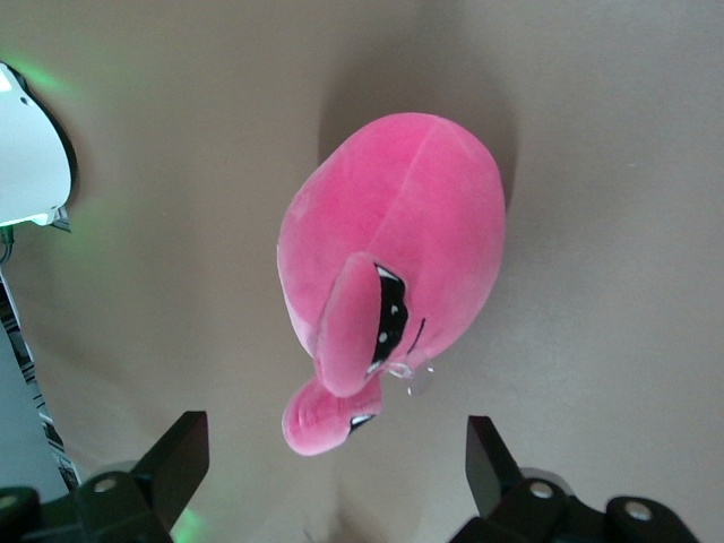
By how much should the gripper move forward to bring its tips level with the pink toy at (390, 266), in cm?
About 6.2 cm.
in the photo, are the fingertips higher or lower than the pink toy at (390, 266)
The fingertips are lower in the photo.
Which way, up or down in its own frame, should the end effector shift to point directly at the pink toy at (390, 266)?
It's up.
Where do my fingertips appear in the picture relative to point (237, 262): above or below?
In the picture, the fingertips are below point (237, 262).
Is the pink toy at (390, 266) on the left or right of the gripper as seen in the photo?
The pink toy at (390, 266)? right.
